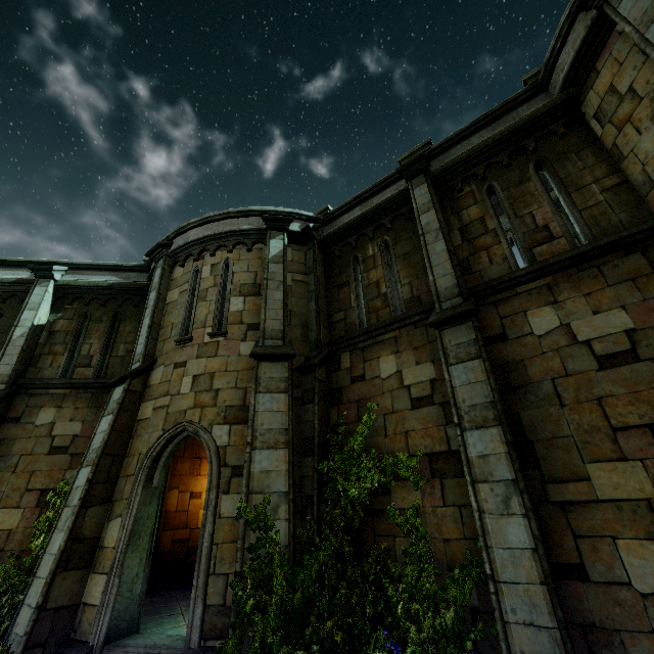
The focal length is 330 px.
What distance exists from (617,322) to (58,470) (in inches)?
505

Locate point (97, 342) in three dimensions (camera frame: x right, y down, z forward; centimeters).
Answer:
(-756, 52, 1078)

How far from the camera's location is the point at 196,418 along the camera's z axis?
24.3 feet

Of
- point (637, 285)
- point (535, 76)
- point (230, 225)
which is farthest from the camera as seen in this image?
point (230, 225)

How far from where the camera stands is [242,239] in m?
9.94

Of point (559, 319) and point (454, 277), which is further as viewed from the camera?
point (454, 277)

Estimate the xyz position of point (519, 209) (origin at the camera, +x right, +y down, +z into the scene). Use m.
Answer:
(4.04, -2.45, 6.85)

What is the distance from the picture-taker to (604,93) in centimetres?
611

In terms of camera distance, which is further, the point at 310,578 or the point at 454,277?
the point at 454,277

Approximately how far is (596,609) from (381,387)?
171 inches

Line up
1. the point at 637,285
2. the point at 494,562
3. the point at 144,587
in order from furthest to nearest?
the point at 144,587
the point at 637,285
the point at 494,562

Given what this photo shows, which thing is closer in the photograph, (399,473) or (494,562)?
(494,562)

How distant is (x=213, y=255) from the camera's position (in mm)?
9852

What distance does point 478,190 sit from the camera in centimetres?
763

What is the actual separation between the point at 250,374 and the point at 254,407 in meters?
1.19

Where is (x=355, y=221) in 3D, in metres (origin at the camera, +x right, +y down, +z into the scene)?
(0.81, -3.05, 9.42)

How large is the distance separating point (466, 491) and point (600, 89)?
7.78m

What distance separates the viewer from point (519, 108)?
7609mm

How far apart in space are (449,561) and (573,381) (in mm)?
3387

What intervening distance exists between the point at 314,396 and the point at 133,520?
14.3ft

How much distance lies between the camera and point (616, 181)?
5918mm

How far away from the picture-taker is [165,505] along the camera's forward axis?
11.9 metres

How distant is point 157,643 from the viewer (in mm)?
5637
